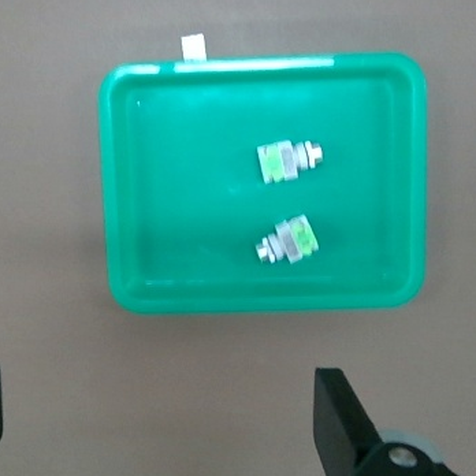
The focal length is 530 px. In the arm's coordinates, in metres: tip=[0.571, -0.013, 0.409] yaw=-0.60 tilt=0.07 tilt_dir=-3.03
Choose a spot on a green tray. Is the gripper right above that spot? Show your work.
Green tray: at (190, 207)
Where the gripper would land: (203, 185)
Error right in the picture ≈ -0.014 m
Error up in the picture ≈ -0.024 m
Picture right, in the arm's axes = (cos(yaw), sin(yaw)) = (cos(-0.60), sin(-0.60)) = (0.825, -0.565)
Picture up, in the arm's axes = (-sin(yaw), cos(yaw)) = (0.565, 0.825)
Move = error right × picture right + error up × picture up = -0.014 × (0.825, -0.565) + (-0.024) × (0.565, 0.825) = (-0.025, -0.012) m
Goal = tip + move = (0.571, -0.013) + (-0.025, -0.012) = (0.546, -0.025) m
Distance to move = √((-0.025)² + (-0.012)²) = 0.028 m
Lined up (within 0.02 m)? 0.028 ≥ 0.02, so no
